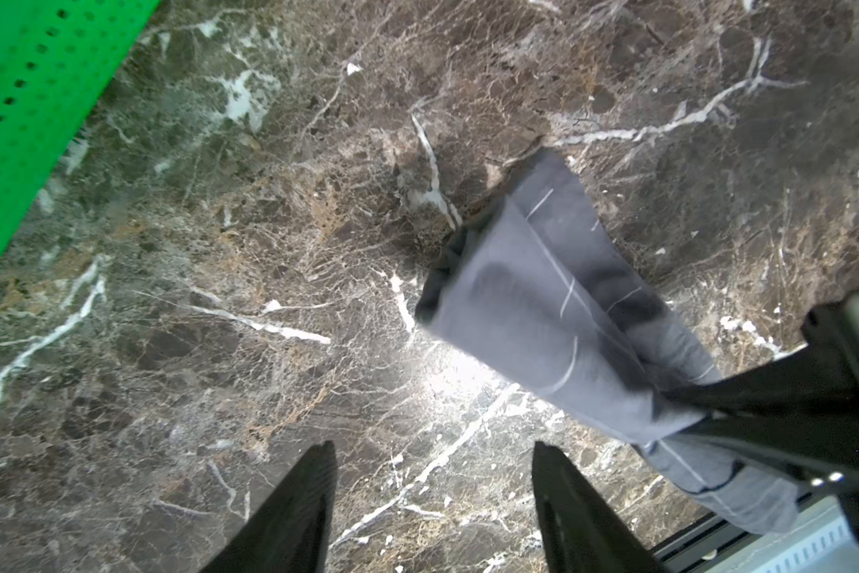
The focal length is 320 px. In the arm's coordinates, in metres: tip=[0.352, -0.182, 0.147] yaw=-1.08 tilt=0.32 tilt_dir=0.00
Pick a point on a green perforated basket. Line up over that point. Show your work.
Green perforated basket: at (59, 44)
Going straight down, the gripper lands at: (411, 322)
Offset right in the image ≈ -0.136 m
Offset up in the image ≈ 0.127 m
Image right, in the arm's axes = (cos(yaw), sin(yaw)) = (cos(-1.08), sin(-1.08)) = (0.471, -0.882)
Image up, in the arm's axes = (-sin(yaw), cos(yaw)) = (0.882, 0.471)
Move = offset right × image right + offset up × image up = -0.136 × (0.471, -0.882) + 0.127 × (0.882, 0.471) = (0.048, 0.180) m
Target = tip + move = (0.352, -0.182) + (0.048, 0.180) = (0.400, -0.002) m
Distance to move = √(0.048² + 0.180²) = 0.186 m
Lined up before the move (within 0.02 m)? 0.186 ≥ 0.02, so no
